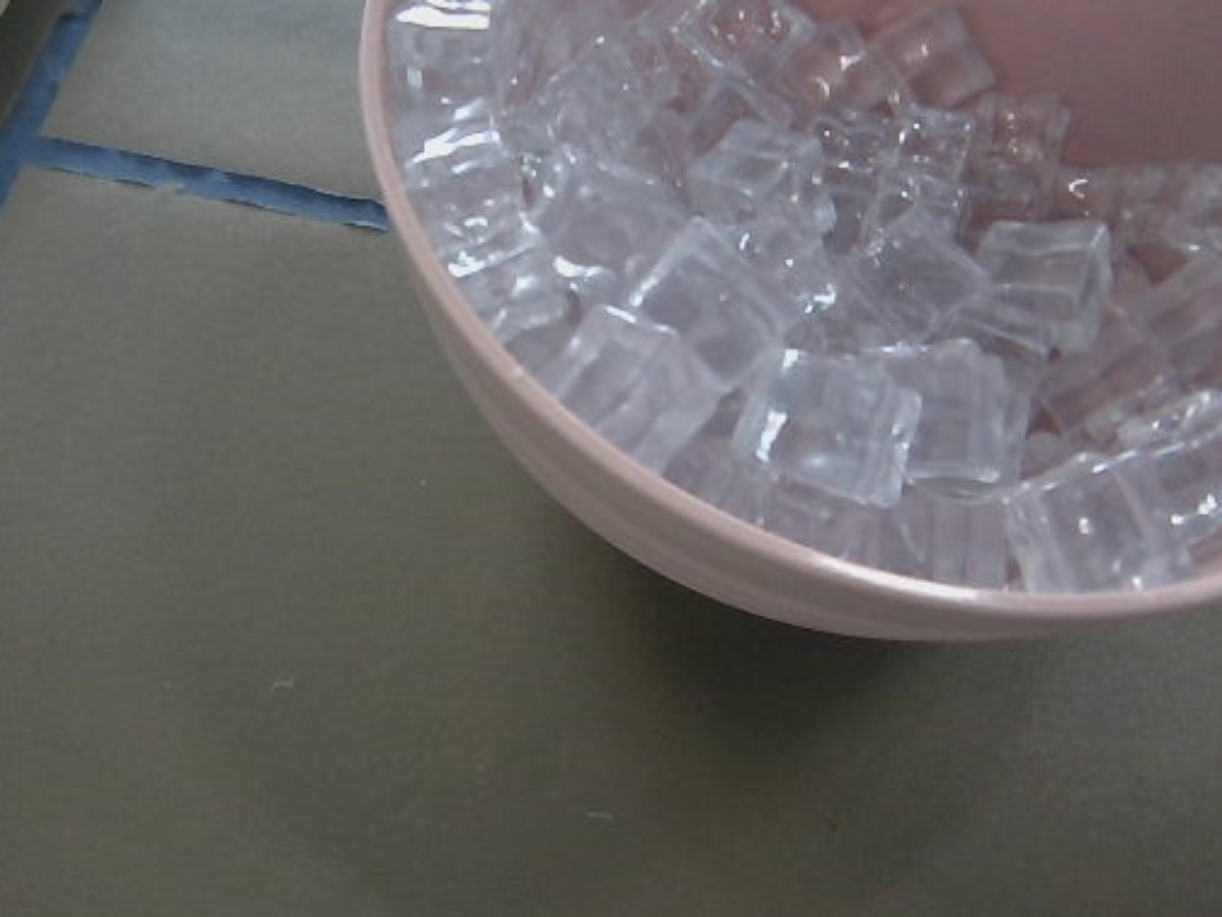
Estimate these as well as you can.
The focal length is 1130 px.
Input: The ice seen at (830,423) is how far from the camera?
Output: 7.6 inches
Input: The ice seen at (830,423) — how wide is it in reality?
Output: 1.1 inches
